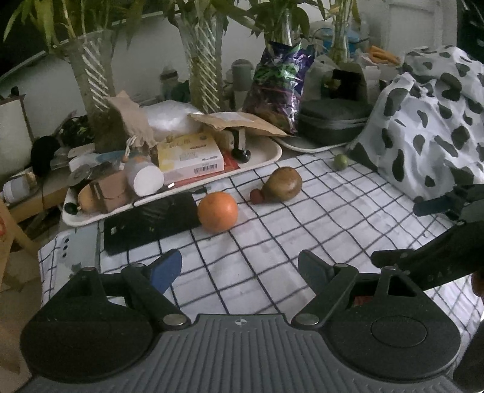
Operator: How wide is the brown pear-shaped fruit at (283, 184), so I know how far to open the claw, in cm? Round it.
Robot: About 4 cm
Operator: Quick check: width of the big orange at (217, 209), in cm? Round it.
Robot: About 5 cm
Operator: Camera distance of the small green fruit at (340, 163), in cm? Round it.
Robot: About 39 cm
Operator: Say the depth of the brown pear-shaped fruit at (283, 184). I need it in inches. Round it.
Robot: About 13 in
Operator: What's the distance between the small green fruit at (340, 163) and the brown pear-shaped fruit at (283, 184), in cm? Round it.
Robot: About 15 cm
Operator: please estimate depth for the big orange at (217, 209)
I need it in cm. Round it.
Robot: About 27 cm
